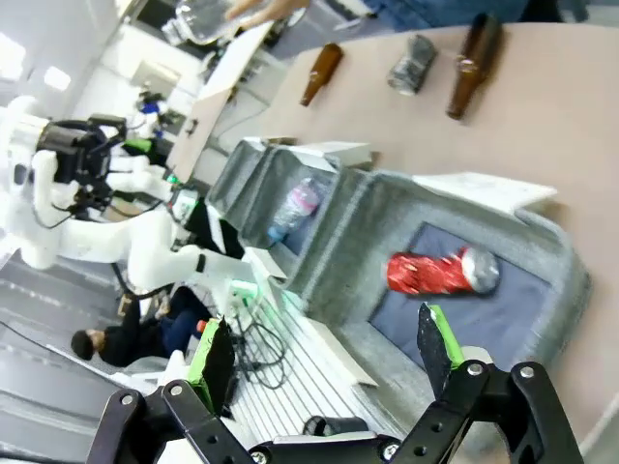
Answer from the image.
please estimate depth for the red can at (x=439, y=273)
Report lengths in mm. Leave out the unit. 370
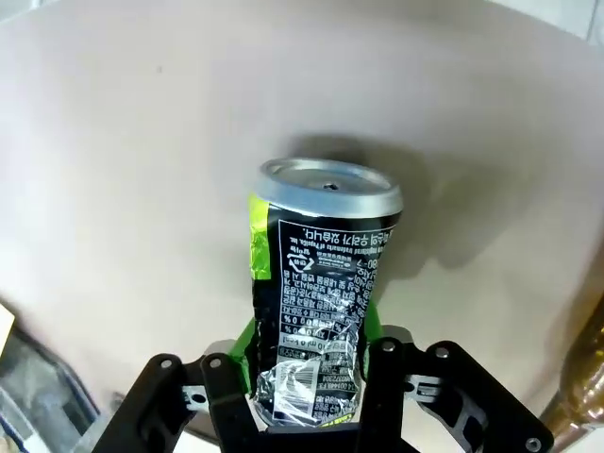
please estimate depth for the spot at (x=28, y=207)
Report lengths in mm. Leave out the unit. 212
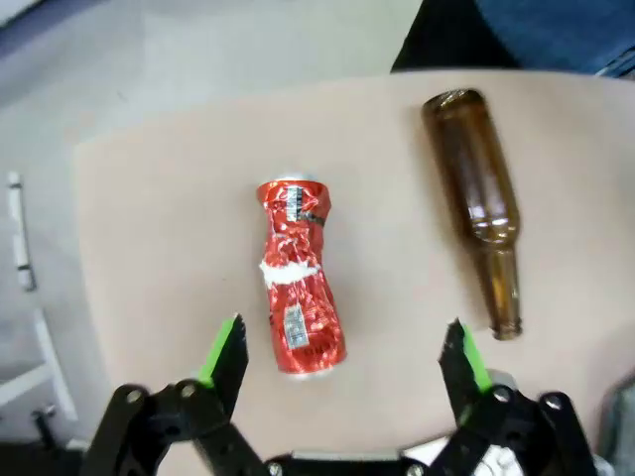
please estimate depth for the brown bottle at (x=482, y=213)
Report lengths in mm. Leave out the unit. 233
